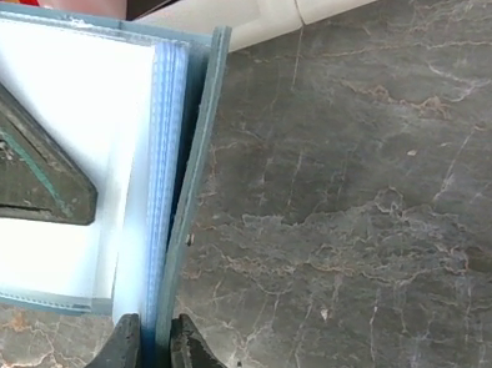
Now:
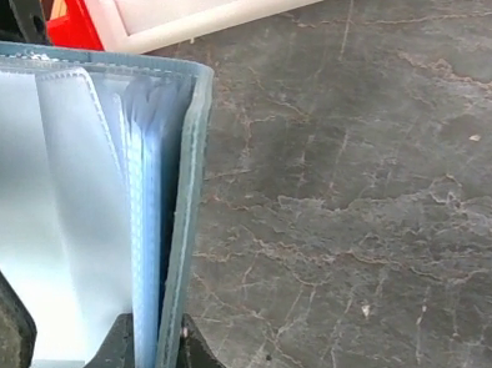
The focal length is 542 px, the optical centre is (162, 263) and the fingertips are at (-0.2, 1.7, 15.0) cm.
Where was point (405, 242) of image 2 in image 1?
[356, 250]
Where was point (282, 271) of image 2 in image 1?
[249, 283]
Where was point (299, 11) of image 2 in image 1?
[254, 48]
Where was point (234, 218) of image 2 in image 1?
[203, 238]
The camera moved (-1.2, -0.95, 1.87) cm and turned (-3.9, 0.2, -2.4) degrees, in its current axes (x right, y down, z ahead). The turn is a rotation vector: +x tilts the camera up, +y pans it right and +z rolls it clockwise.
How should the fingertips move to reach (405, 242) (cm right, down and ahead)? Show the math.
Match in image 1: (356, 250)
Lens distortion: small
With the camera's turn undone = (356, 250) rotated by (3.9, -0.2, 2.4) degrees = (356, 221)
Disparity in x = 356 - 405 = -49 px
Pixels from centre = 356 - 162 = 194 px
Depth = (focal length · move right - pixels from centre · move ahead) / disparity = (542 · (-1.2) - 194 · 1.87) / (-49) = (-650.4 - 362.78) / (-49) = -1013.18 / (-49) = 20.7 cm
Right of the camera = (x - centre x) · depth / focal length = (405 - 162) · 20.7 / 542 = 9.3 cm
Down from the camera = (y - centre y) · depth / focal length = (242 - 263) · 20.7 / 542 = -0.8 cm
Offset = (right, down, depth) - fingertips = (9.3, -0.8, 20.7) - (-0.2, 1.7, 15.0) = (9.5, -2.5, 5.7) cm
Between the fingers? no
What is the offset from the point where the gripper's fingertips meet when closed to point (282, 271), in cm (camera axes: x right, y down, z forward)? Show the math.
Match in image 1: (249, 283)
Lens distortion: small
With the camera's turn undone = (249, 283) rotated by (3.9, -0.2, 2.4) degrees = (247, 250)
Disparity in x = 247 - 282 = -35 px
Pixels from centre = 247 - 162 = 85 px
Depth = (focal length · move right - pixels from centre · move ahead) / disparity = (542 · (-1.2) - 85 · 1.87) / (-35) = (-650.4 - 158.95) / (-35) = -809.35 / (-35) = 23.1 cm
Right of the camera = (x - centre x) · depth / focal length = (282 - 162) · 23.1 / 542 = 5.1 cm
Down from the camera = (y - centre y) · depth / focal length = (271 - 263) · 23.1 / 542 = 0.3 cm
Offset = (right, down, depth) - fingertips = (5.1, 0.3, 23.1) - (-0.2, 1.7, 15.0) = (5.3, -1.4, 8.1) cm
Between the fingers? no
